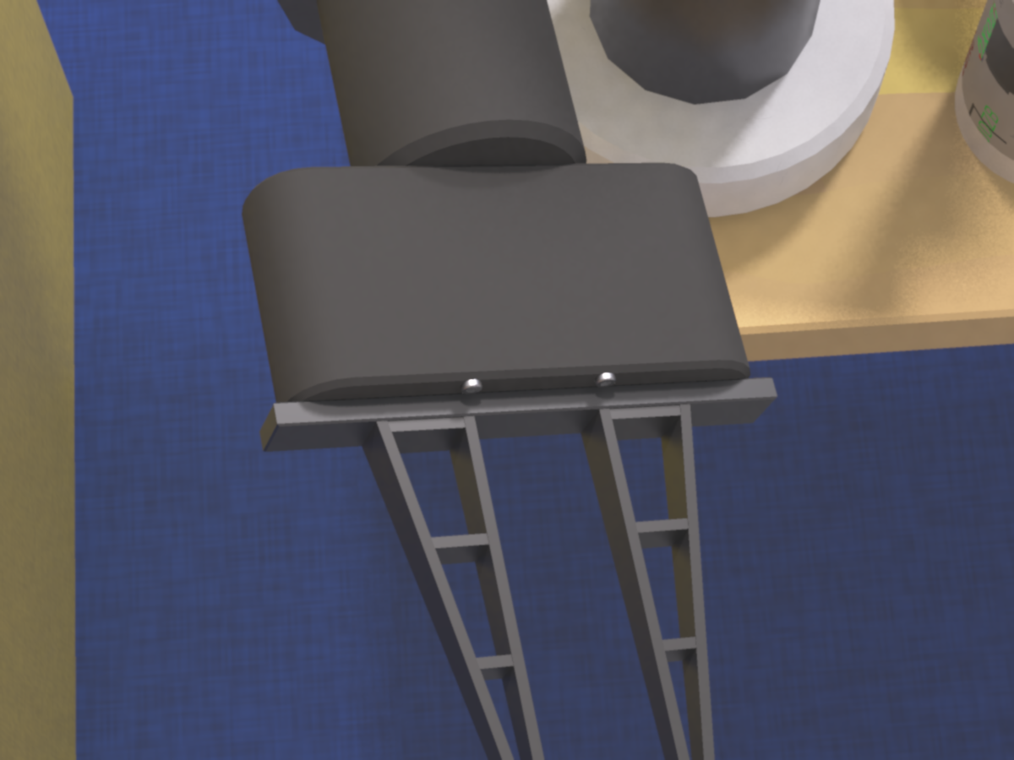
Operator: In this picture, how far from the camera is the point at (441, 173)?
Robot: Somewhere near 0.559 m.
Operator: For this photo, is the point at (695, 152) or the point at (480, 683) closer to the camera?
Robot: The nearer one is the point at (480, 683).
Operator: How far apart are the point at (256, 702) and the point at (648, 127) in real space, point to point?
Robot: I'd say 0.852 m.
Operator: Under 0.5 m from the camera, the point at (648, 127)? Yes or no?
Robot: No
